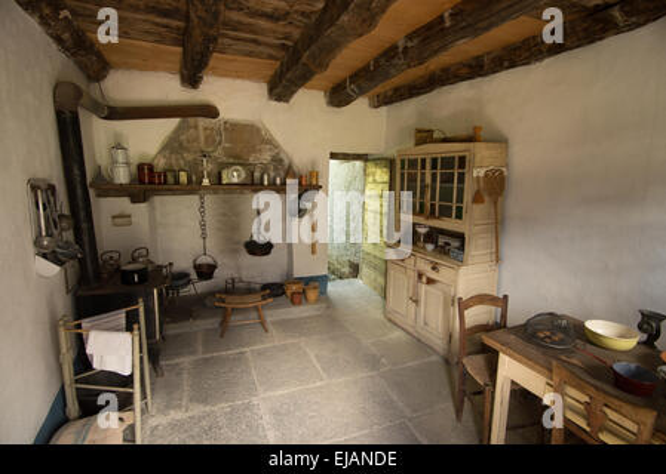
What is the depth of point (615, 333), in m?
1.95
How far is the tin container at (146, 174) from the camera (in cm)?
369.5
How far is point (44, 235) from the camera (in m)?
2.14
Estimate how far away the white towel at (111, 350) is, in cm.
213.7
